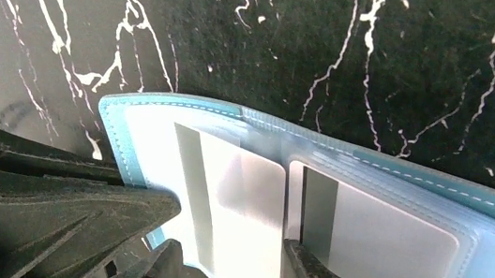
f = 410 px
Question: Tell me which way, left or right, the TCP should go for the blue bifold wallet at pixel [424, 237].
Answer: right

